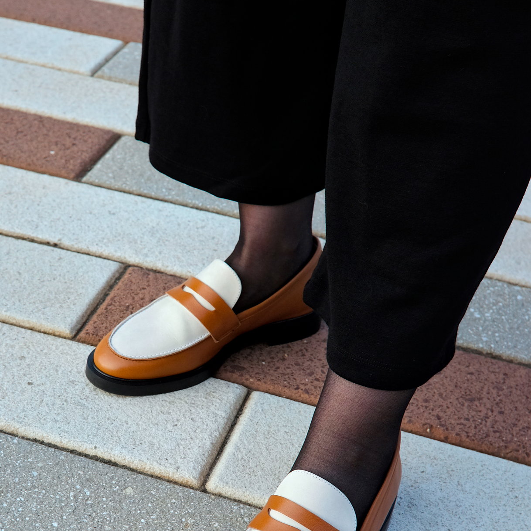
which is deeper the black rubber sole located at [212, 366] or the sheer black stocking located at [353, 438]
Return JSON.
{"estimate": "black rubber sole"}
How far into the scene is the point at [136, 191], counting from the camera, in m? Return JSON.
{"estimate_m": 1.350}
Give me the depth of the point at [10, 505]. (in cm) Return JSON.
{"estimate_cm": 98.0}
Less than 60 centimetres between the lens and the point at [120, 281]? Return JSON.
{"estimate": false}
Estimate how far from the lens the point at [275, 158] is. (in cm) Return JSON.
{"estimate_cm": 98.6}
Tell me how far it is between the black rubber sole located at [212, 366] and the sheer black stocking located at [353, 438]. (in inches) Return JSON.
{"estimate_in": 8.5}
